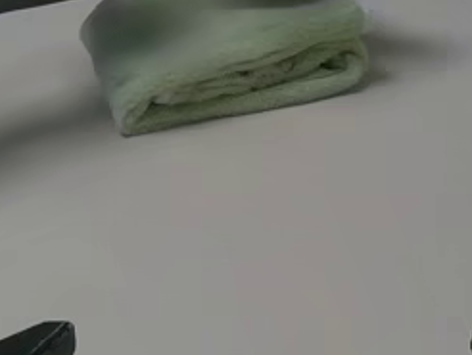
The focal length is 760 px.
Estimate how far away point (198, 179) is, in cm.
41.8
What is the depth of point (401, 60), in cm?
52.5
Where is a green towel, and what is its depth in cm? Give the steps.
Location: (212, 41)
Edge pixels: (95, 64), (363, 14)
Span in pixels = √((363 − 95)² + (64 − 14)²) = 273 px
Real span ≈ 17.2 cm
Distance from the camera = focal length × real span / span in pixels = 760 × 17.2 / 273 = 47.9 cm
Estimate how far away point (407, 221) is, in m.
0.370
